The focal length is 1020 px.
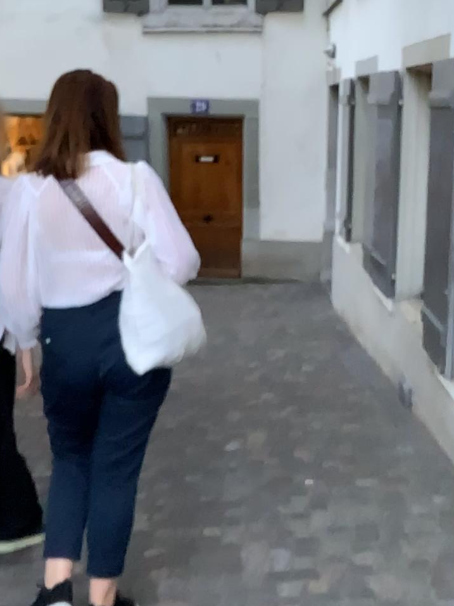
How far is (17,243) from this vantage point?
3082 mm

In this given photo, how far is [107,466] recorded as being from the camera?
120 inches

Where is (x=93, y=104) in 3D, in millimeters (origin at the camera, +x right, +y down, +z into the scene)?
(-363, -539, 2796)

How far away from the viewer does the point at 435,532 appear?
3.80 metres

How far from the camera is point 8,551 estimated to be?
12.5ft

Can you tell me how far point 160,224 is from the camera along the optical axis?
2843 mm

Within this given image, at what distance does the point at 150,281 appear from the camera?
2.78 meters

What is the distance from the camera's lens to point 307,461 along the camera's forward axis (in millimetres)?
4791

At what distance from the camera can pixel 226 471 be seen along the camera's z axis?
4729mm

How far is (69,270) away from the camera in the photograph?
288cm
